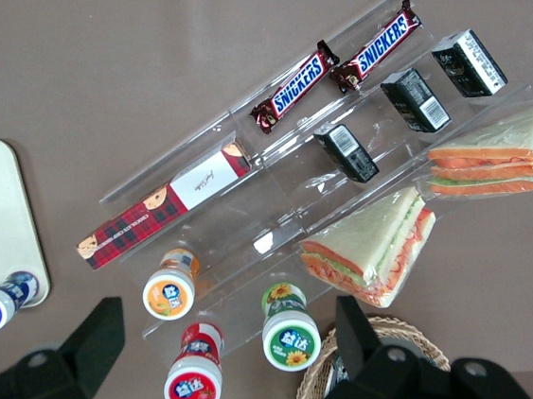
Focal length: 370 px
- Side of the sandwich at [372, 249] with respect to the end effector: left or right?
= right
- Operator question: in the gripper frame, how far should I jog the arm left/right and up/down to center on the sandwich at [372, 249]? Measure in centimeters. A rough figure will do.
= right: 11, down: 4
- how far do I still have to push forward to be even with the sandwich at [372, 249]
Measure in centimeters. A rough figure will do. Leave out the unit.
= 17
